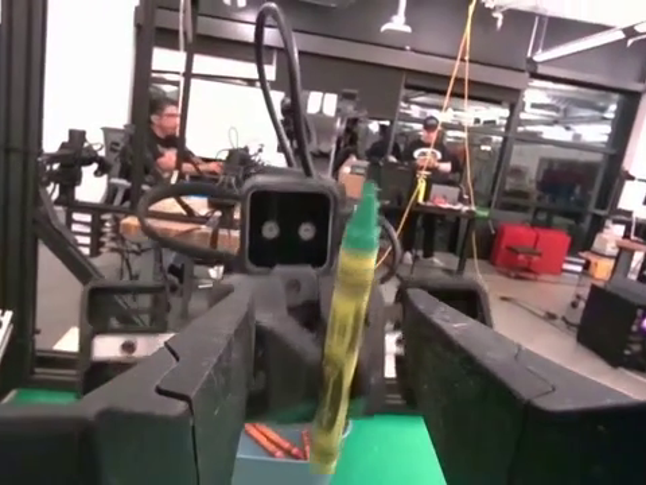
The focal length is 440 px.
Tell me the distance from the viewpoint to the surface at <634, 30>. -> 421.8 cm.
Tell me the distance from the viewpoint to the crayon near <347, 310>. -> 10.5 cm.
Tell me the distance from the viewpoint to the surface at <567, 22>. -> 443.8 cm.
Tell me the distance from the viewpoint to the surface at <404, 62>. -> 410.2 cm.
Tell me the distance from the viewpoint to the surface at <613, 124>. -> 484.3 cm.
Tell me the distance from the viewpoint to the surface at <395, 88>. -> 412.4 cm.
